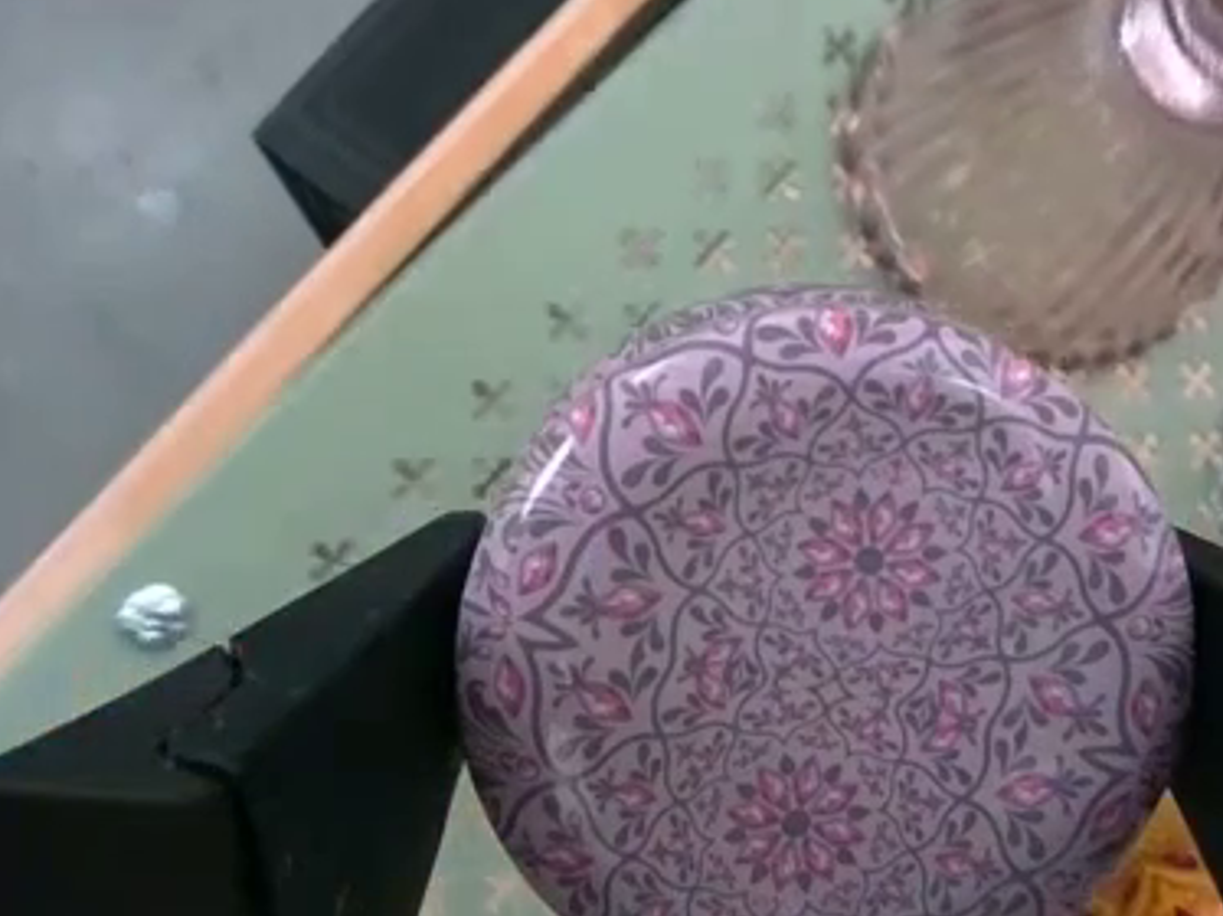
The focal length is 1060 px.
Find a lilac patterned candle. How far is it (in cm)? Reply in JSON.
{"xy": [825, 613], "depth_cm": 8.6}
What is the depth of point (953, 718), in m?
0.087
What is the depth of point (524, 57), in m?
0.334
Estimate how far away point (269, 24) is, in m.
1.236
